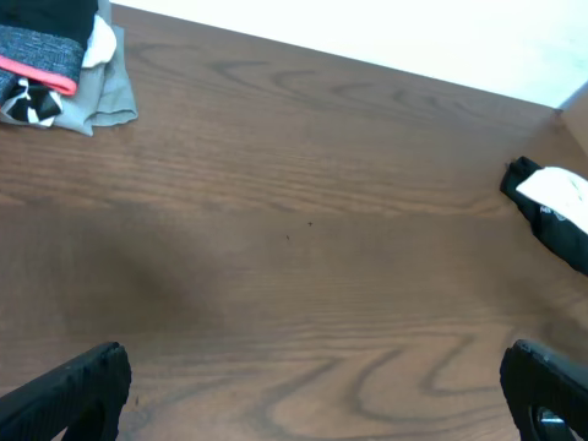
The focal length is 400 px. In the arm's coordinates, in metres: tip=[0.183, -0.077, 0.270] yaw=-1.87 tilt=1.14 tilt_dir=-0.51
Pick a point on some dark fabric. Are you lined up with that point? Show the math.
Dark fabric: at (54, 17)
Spot straight below the gripper: below the image
Error right in the image ≈ -0.186 m
Error up in the image ≈ 0.329 m
Image right, in the arm's axes = (cos(yaw), sin(yaw)) = (cos(-1.87), sin(-1.87)) = (-0.295, -0.956)
Image up, in the arm's axes = (-sin(yaw), cos(yaw)) = (0.956, -0.295)
Move = error right × image right + error up × image up = -0.186 × (-0.295, -0.956) + 0.329 × (0.956, -0.295) = (0.369, 0.081) m
New position = tip + move = (0.183, -0.077) + (0.369, 0.081) = (0.552, 0.004) m
Distance to move = √(0.369² + 0.081²) = 0.378 m
Lined up (within 0.02 m)? 0.378 ≥ 0.02, so no
